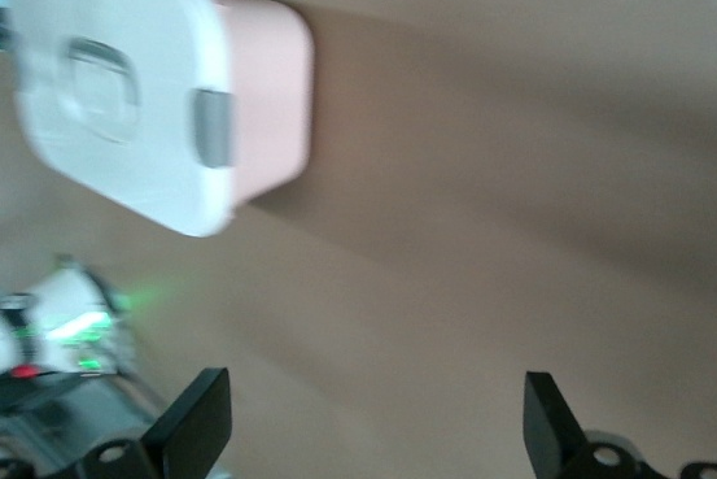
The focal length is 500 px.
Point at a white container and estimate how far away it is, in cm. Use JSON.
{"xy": [166, 88], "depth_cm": 40.9}
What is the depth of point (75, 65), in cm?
46.8
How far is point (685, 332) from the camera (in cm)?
41.4
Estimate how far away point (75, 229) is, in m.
0.91
